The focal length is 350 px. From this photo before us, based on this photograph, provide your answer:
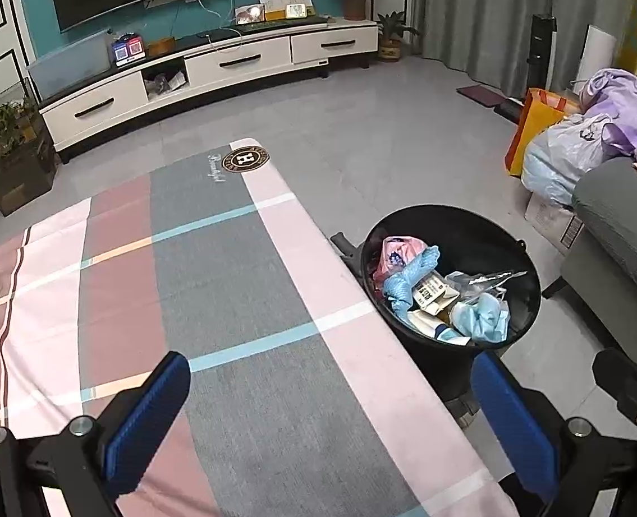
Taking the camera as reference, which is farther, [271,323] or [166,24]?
[166,24]

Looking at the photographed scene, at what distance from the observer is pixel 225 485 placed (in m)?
0.24

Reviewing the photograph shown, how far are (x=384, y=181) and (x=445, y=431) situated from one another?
103.0 centimetres

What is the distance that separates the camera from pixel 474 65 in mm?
1927

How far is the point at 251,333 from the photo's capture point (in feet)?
1.13

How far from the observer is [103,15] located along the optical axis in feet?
4.16

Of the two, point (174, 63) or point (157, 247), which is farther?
point (174, 63)

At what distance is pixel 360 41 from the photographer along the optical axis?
6.091 feet

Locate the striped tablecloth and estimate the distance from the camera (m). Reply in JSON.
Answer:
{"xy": [231, 290], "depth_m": 0.381}

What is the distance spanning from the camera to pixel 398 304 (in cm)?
38.8

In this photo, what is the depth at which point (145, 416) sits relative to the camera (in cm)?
7.7

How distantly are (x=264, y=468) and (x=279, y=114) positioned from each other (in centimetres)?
162.9

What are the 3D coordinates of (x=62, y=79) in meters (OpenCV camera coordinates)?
(-1.375, -0.949, 1.267)

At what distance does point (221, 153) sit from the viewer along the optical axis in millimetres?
578

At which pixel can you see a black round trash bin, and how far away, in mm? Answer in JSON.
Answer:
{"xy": [462, 226], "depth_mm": 453}

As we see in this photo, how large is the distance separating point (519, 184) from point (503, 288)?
1001 mm

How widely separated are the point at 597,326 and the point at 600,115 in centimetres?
62.8

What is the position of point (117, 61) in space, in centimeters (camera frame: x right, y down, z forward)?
(-106.8, -102.8, 136.4)
